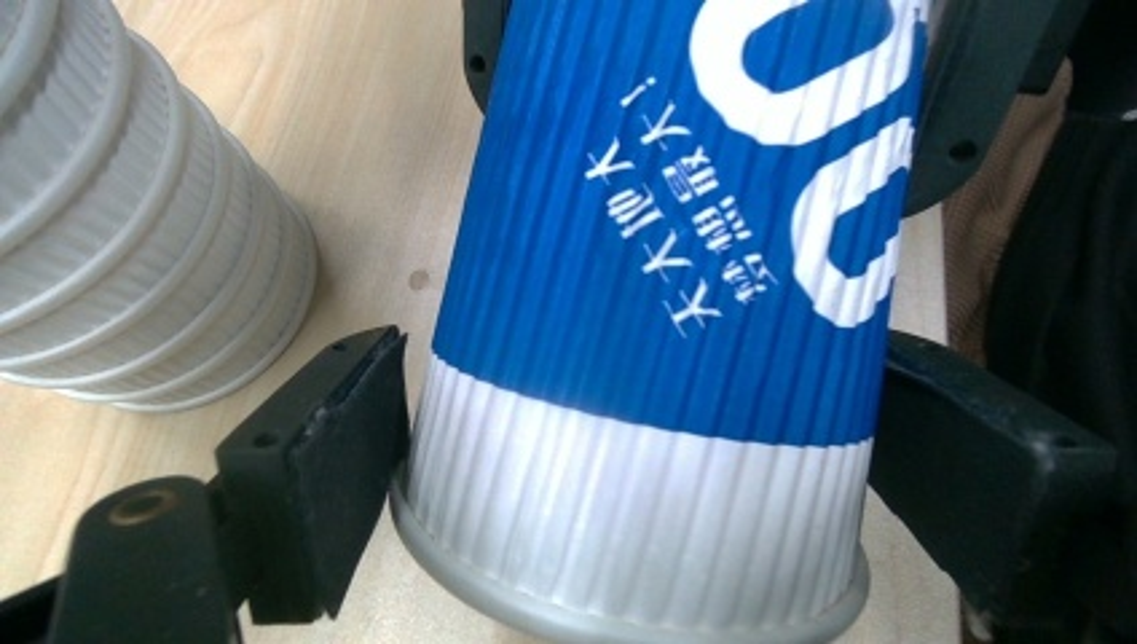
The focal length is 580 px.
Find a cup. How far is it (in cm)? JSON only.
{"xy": [628, 489], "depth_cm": 5.6}
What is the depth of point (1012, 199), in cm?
23.5
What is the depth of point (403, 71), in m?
0.202
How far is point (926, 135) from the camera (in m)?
0.076
